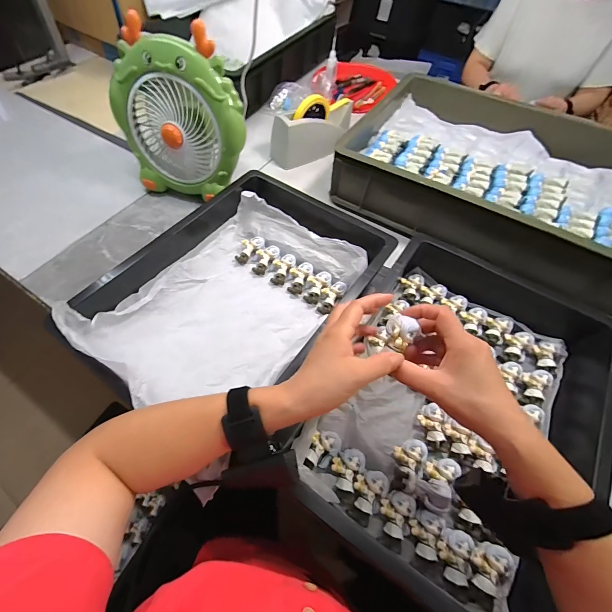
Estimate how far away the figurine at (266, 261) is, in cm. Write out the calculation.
Opposite edges: (275, 246), (253, 273)
True size: about 6.4 cm
Apparent size = sqrt((275 - 253)^2 + (273 - 246)^2) = 35 px
Focal length: about 310 px
Distance from the camera = focal length * true size / apparent size = 310 * 6.4 / 35 = 56.7 cm
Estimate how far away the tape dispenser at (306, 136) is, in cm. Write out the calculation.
Opposite edges: (271, 128), (348, 127)
True size: about 17.7 cm
Apparent size = sqrt((348 - 271)^2 + (128 - 127)^2) = 77 px
Distance from the camera = focal length * true size / apparent size = 310 * 17.7 / 77 = 71.3 cm
